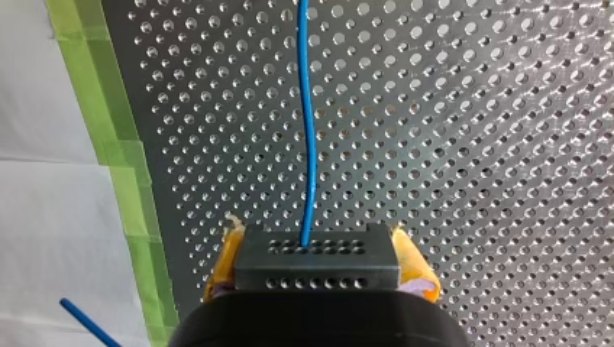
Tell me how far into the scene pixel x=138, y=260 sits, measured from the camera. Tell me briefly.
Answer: About 48.1 cm from the camera.
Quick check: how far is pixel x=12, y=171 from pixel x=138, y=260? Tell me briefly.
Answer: Looks like 15.8 cm.
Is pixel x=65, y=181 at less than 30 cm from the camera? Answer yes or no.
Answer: No
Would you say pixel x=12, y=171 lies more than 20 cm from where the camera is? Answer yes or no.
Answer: Yes
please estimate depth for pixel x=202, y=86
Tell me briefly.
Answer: Depth: 38.0 cm.
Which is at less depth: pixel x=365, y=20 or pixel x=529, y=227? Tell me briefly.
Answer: Pixel x=365, y=20, by the look of it.
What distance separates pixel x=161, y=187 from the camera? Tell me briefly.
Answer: Pixel x=161, y=187 sits about 43.3 cm away.
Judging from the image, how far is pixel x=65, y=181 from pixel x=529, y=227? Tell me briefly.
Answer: It comes to 45.5 cm.
